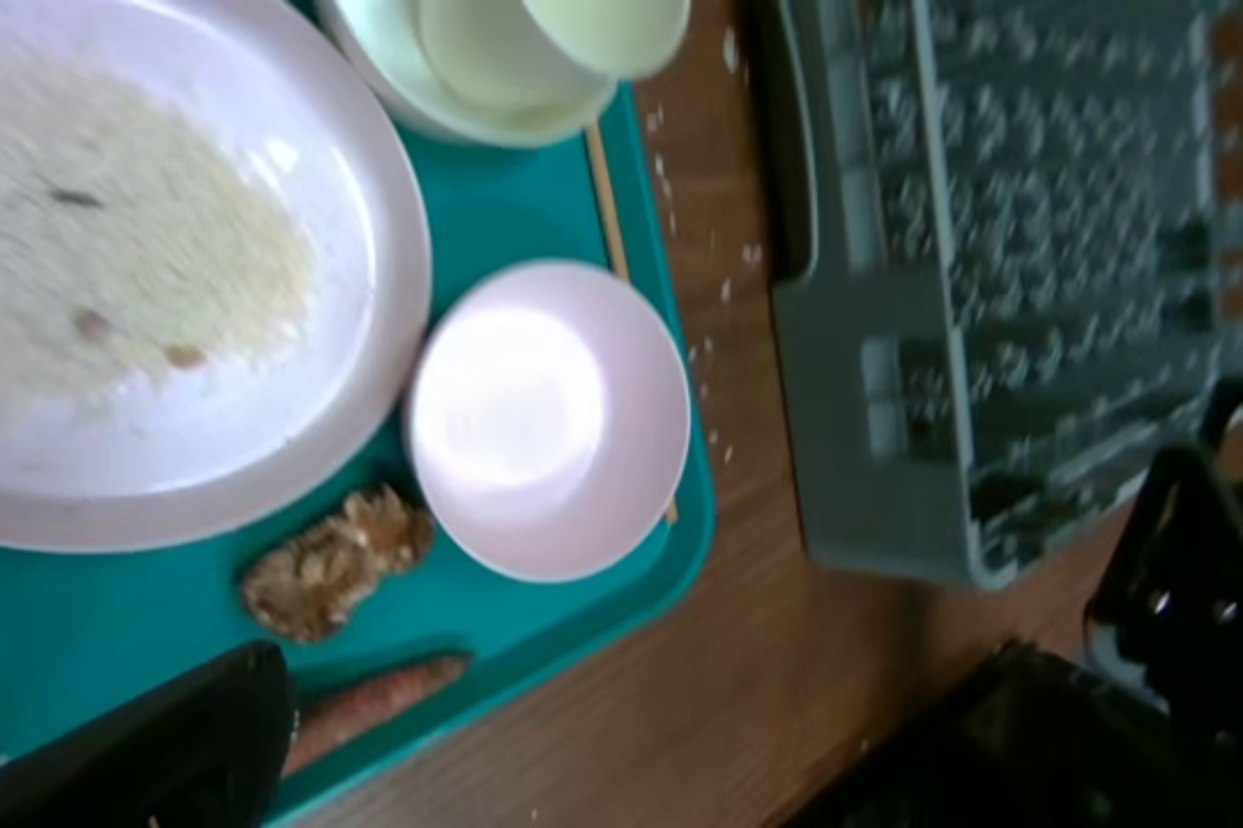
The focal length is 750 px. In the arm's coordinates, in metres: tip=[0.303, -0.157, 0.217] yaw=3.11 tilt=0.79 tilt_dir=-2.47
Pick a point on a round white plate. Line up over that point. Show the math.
Round white plate: at (134, 474)
Going straight down, the gripper lands at: (278, 516)
Error right in the image ≈ -0.044 m
Error up in the image ≈ 0.016 m
Image right, in the arm's axes = (cos(yaw), sin(yaw)) = (cos(3.11), sin(3.11)) = (-1.000, 0.032)
Image up, in the arm's axes = (-sin(yaw), cos(yaw)) = (-0.032, -1.000)
Move = error right × image right + error up × image up = -0.044 × (-1.000, 0.032) + 0.016 × (-0.032, -1.000) = (0.043, -0.017) m
Target = tip + move = (0.303, -0.157) + (0.043, -0.017) = (0.346, -0.174) m
Distance to move = √(0.043² + (-0.017)²) = 0.046 m
Already lined up (within 0.02 m)? 0.046 ≥ 0.02, so no
